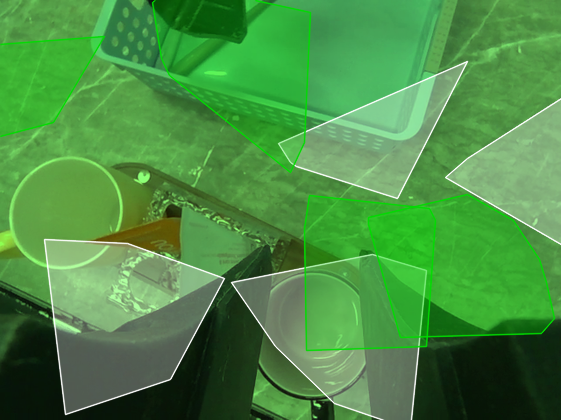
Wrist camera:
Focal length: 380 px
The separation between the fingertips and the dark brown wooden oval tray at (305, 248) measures 0.21 meters.
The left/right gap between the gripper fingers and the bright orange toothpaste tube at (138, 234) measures 0.10 meters left.
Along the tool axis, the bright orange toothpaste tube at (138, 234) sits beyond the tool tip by 0.05 meters.
